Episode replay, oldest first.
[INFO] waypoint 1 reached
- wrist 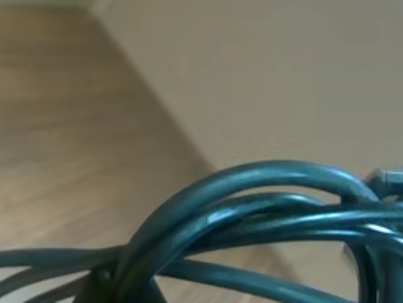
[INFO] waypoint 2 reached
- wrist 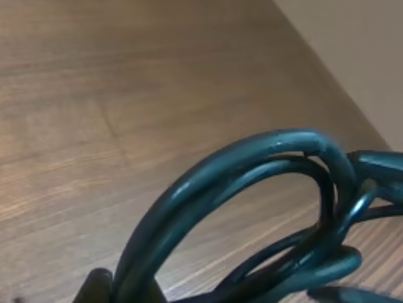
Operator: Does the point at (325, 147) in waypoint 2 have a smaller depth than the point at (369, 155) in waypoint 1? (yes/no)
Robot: Yes
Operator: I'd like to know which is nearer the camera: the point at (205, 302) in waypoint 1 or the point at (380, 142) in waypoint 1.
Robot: The point at (205, 302) in waypoint 1
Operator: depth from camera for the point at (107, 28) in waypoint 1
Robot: 99.0 centimeters
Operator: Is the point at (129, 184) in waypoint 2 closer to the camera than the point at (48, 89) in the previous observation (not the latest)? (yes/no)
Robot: Yes
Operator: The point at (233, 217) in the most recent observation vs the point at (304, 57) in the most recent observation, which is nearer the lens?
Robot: The point at (233, 217) in the most recent observation
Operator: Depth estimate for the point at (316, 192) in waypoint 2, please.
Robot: 66.8 centimeters
